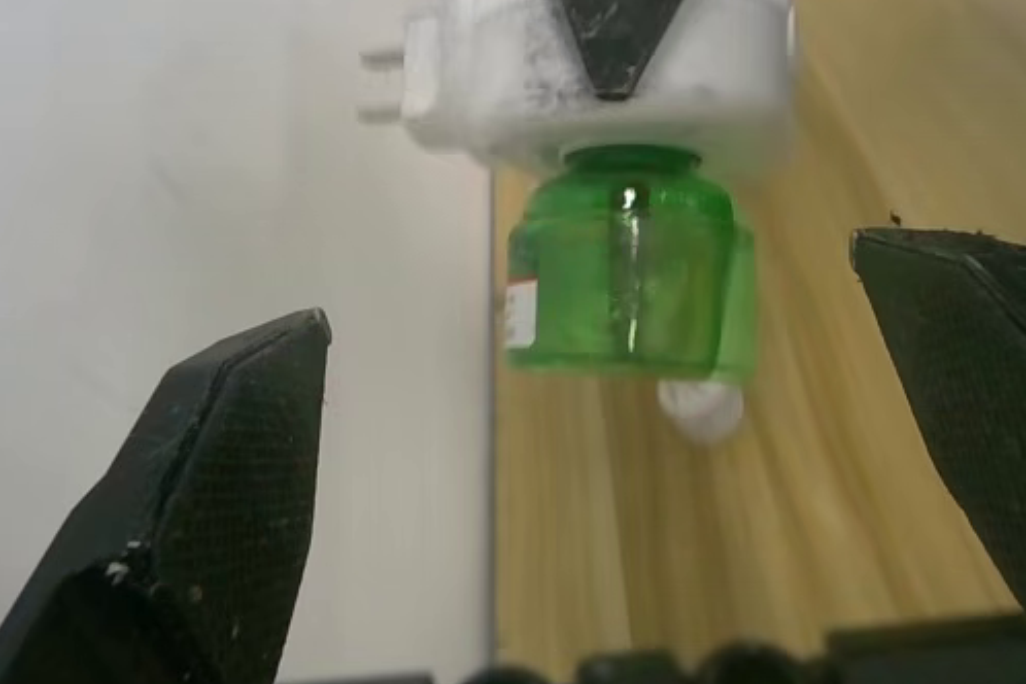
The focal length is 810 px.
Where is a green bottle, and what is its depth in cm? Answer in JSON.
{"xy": [631, 272], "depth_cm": 10.9}
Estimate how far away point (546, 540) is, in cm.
30.4
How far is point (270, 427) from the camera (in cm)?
8.4
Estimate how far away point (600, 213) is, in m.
0.11
